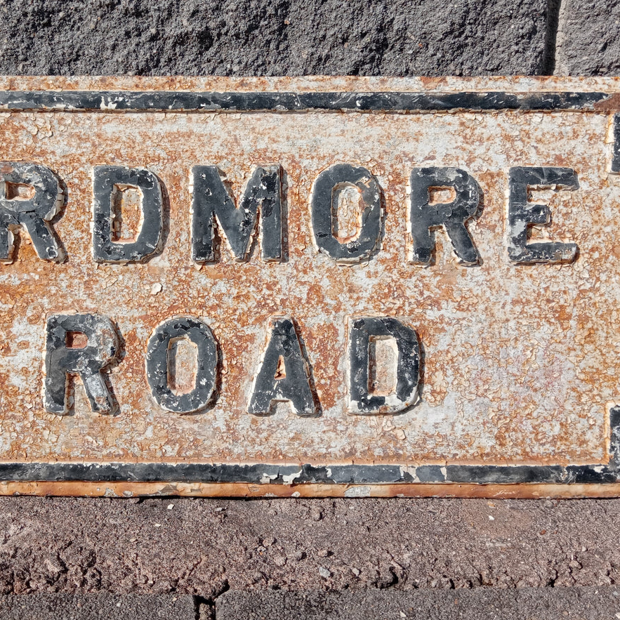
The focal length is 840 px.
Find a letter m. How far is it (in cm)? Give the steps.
Location: (236, 217)
Edges: (193, 212), (280, 213)
Span in the image = √((280 − 193)² + (213 − 212)²) = 87 px
True span ≈ 7.2 cm
Depth = focal length × true span / span in the image = 840 × 7.2 / 87 = 69.5 cm
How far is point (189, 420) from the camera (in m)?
0.698
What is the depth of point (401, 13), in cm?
75.2
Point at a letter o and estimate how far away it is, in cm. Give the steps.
Location: (201, 364)
Edges: (182, 317), (183, 413)
Span in the image = √((183 − 182)² + (413 − 317)²) = 96 px
True span ≈ 7.8 cm
Depth = focal length × true span / span in the image = 840 × 7.8 / 96 = 68.2 cm
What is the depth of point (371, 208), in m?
0.693
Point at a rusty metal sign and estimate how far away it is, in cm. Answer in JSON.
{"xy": [238, 290], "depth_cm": 69.9}
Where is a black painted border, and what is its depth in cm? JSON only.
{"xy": [212, 103], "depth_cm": 69.4}
